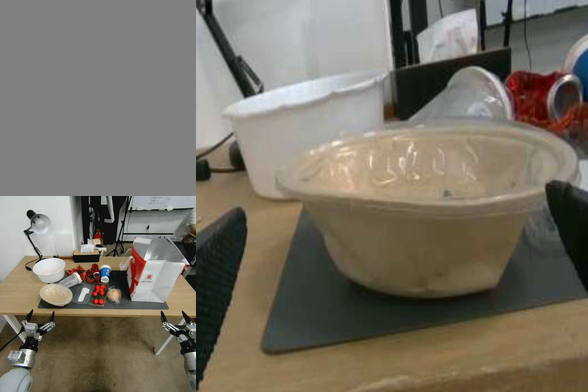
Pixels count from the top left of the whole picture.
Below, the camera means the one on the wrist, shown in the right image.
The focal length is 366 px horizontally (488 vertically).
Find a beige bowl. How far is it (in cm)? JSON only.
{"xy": [423, 200], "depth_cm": 18.4}
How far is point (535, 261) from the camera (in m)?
0.249
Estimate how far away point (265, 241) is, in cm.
35.7
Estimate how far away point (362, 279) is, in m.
0.240
